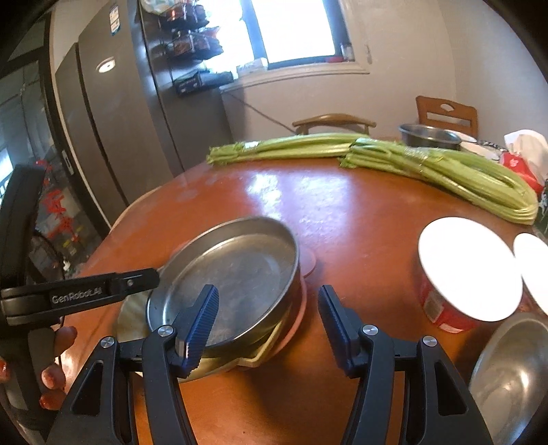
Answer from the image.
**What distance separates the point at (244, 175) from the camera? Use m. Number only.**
0.433

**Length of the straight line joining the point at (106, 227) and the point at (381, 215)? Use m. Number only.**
1.774

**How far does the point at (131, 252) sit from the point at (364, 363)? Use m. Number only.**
0.351

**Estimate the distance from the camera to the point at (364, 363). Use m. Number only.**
0.062

